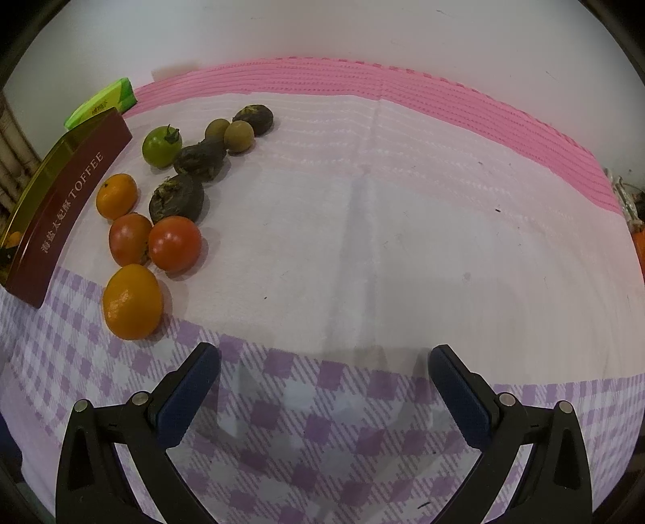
Can you tell me whether the cloth at [403, 226] or the spot at pixel [295, 160] is closer to the camera? Reply in plain English.
Answer: Going with the cloth at [403, 226].
how much farther is the spot at pixel [394, 306] compared to the large mandarin at [132, 301]
I need it in m. Reply in plain English.
Answer: 0.032 metres.
Nearer to camera: the spot at pixel [367, 171], or the spot at pixel [503, 290]? Reply in plain English.
Answer: The spot at pixel [503, 290] is closest.
What is the depth value of the spot at pixel [227, 179] in m? Reply in plain English.
Answer: Roughly 0.160 metres.
In this image, is the spot at pixel [461, 339] over 0.06 metres away from the camera? Answer yes or no.
Answer: Yes
How far is the large mandarin at [132, 301] from the cloth at [403, 226] in m? Reply in plain English.
Answer: I'd say 0.152 metres.
